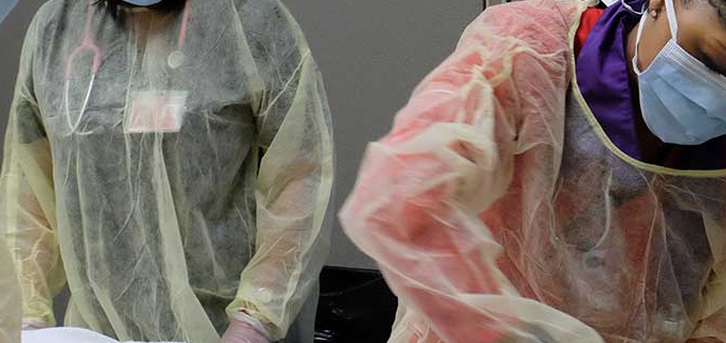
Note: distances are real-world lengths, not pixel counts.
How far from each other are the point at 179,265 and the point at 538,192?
788mm

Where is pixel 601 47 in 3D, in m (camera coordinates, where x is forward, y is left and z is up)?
(1.38, -0.30, 0.16)

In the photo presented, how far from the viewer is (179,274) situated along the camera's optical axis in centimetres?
191

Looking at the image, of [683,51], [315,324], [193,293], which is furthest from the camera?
[315,324]

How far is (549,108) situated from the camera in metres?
1.34

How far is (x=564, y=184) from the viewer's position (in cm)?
138

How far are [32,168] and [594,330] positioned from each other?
116 cm

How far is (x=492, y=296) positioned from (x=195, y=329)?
2.97 ft

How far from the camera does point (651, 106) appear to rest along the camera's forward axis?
52.5 inches

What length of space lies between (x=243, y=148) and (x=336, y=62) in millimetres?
1092

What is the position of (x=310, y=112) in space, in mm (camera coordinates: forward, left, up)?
(1963, 94, 106)

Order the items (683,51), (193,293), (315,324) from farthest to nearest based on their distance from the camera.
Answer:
(315,324), (193,293), (683,51)

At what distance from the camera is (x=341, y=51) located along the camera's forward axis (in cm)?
301

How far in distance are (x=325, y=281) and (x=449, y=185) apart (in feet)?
5.75

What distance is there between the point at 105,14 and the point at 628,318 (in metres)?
1.10

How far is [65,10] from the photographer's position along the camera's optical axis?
2.03 meters

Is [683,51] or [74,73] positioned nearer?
[683,51]

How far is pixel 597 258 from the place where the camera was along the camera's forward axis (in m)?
1.38

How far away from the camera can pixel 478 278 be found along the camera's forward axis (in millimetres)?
1154

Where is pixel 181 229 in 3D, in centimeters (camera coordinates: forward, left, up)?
(192, 32, -10)

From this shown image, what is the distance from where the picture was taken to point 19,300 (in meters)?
0.83

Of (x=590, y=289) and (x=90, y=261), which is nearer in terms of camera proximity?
(x=590, y=289)

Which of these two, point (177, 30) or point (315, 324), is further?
point (315, 324)
